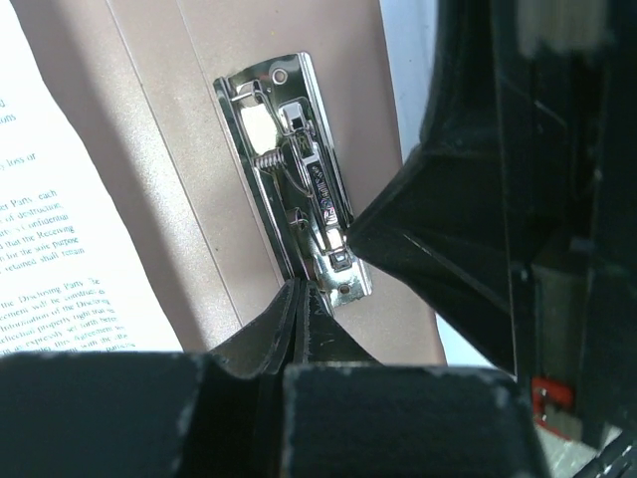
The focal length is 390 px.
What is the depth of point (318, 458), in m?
0.03
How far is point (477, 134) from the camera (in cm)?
6.9
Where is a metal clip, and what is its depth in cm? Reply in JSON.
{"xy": [271, 104], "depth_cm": 13.5}
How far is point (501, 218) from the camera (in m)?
0.09
